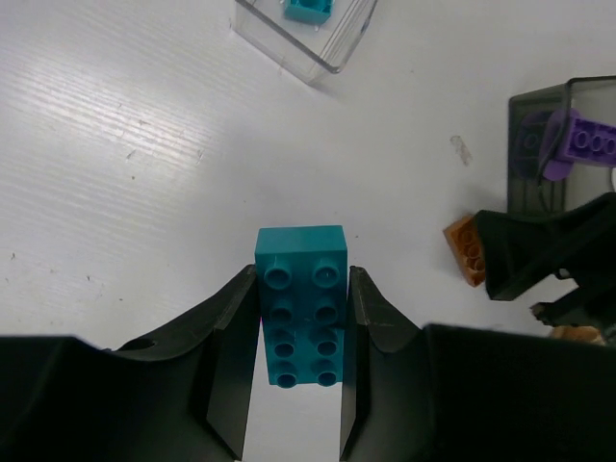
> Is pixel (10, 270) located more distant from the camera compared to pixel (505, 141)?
nope
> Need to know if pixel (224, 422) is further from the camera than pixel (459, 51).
nope
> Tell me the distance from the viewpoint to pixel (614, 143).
around 30.8 centimeters
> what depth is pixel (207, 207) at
around 29.7 centimeters
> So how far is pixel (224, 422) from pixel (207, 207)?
around 22.1 centimeters
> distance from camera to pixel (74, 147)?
around 26.8 centimeters
